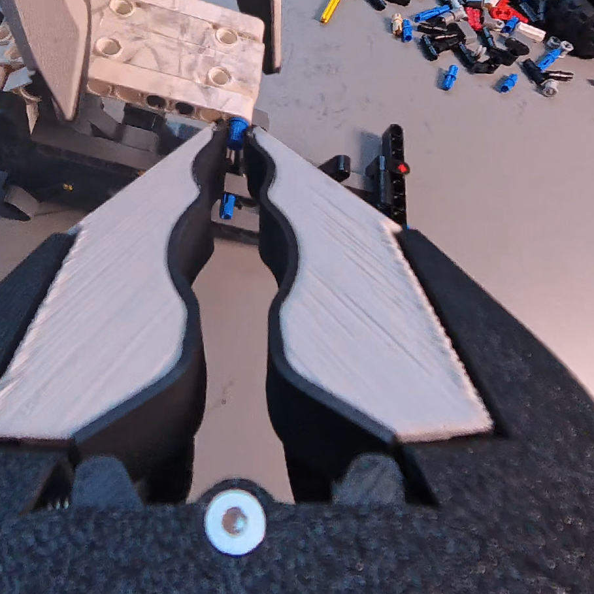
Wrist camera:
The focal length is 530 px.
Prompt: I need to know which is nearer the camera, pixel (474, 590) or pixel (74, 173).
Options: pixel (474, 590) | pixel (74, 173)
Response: pixel (474, 590)

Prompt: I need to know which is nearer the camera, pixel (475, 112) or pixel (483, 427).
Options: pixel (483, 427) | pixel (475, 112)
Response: pixel (483, 427)

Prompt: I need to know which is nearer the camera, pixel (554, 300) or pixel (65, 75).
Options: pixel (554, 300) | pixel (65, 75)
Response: pixel (65, 75)

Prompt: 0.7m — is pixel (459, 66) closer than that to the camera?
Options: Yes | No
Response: Yes

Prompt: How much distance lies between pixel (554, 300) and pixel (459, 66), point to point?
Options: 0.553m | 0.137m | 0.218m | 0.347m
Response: 0.137m

